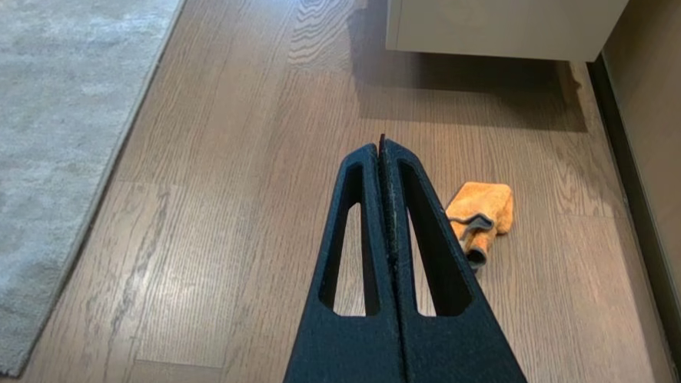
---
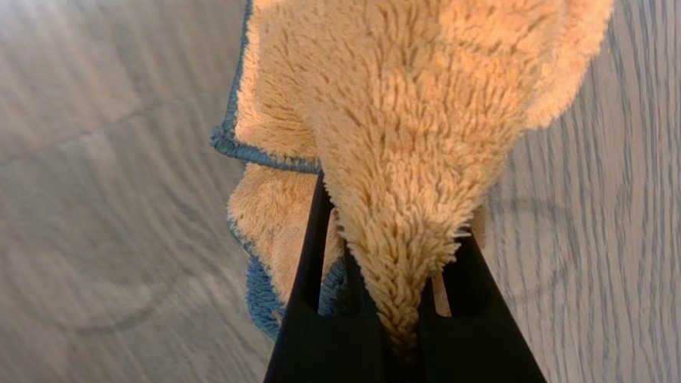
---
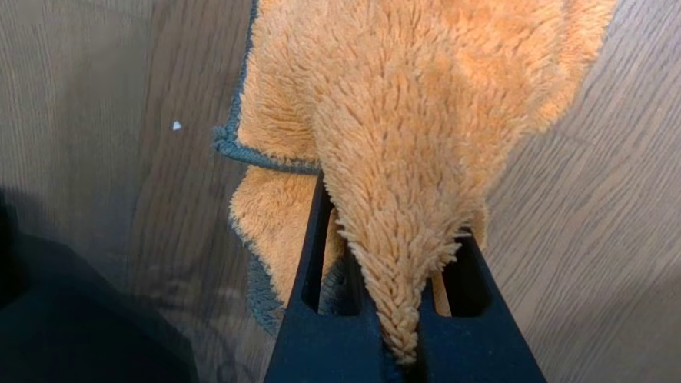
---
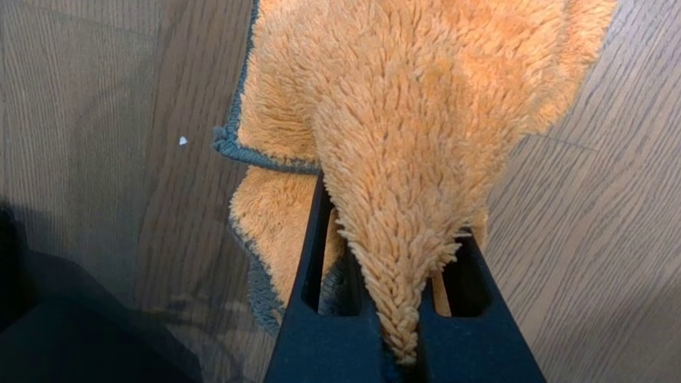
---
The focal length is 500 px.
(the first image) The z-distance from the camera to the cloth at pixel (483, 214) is seventy-seven centimetres.
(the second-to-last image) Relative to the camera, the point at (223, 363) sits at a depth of fifty-four centimetres.
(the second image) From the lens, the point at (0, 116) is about twenty-three centimetres away.
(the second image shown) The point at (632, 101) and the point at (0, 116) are thirty centimetres apart.
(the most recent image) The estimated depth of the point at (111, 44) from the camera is thirty-nine centimetres.
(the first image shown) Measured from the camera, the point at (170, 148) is eighty-nine centimetres away.
